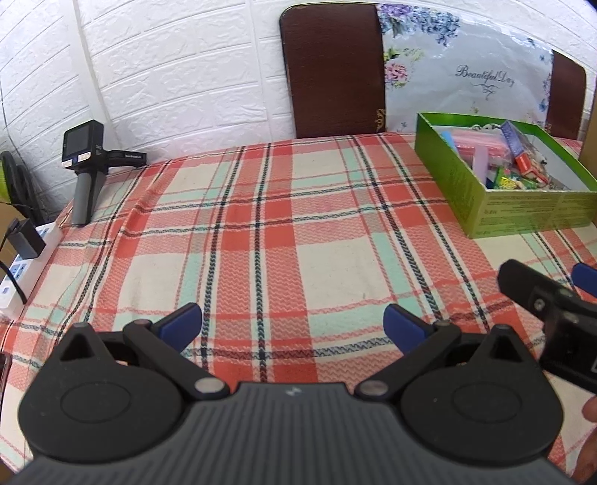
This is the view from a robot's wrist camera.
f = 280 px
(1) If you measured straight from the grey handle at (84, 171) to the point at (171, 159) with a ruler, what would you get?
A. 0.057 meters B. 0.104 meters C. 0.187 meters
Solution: C
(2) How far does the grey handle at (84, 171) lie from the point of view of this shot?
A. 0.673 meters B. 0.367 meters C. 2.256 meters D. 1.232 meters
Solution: B
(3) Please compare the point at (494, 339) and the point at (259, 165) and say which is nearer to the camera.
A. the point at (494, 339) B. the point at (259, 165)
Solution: A
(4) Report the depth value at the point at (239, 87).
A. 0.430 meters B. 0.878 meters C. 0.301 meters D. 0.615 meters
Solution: A
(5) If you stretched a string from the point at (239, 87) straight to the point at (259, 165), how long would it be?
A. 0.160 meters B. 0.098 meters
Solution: A
